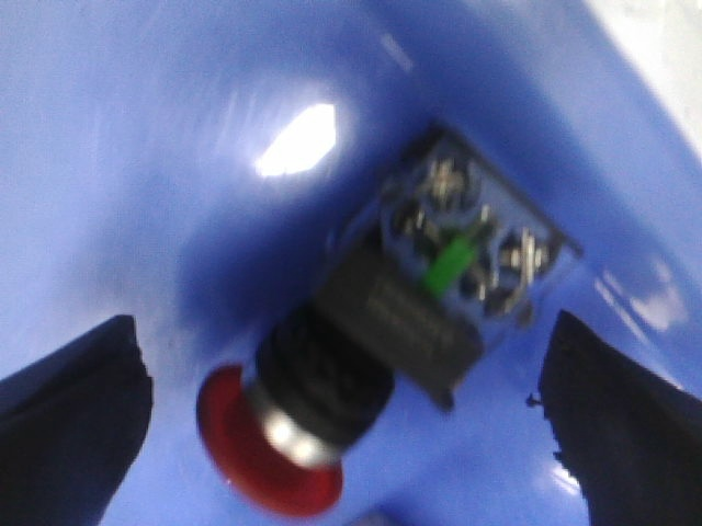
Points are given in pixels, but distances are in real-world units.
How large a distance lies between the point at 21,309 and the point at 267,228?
0.070m

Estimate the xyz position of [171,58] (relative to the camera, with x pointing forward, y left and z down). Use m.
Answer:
(0.119, 0.040, -0.040)

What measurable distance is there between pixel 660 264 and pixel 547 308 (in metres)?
0.027

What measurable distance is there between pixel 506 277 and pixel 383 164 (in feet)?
0.128

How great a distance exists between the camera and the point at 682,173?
0.324 feet

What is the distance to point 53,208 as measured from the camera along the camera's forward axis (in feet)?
0.433

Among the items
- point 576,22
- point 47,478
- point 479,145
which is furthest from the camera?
point 479,145

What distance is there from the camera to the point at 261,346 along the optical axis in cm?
11.0

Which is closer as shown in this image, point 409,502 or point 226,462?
point 226,462

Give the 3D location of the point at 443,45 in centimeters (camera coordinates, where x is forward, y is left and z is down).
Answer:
(10.4, -1.8, -3.7)

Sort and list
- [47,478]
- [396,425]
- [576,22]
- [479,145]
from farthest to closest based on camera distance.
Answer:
[396,425] > [479,145] > [576,22] > [47,478]

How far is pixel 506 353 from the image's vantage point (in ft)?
0.438

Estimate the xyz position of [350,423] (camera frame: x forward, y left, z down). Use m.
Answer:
(0.102, 0.000, 0.035)

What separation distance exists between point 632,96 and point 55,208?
5.05 inches

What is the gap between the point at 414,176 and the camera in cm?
9.6

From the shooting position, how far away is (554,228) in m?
0.096

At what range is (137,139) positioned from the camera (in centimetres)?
12.5

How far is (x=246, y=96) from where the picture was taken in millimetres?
120

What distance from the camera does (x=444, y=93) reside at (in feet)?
0.371

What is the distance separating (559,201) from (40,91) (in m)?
0.119

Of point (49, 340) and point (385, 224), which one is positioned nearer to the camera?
point (385, 224)

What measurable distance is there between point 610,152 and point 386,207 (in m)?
0.042
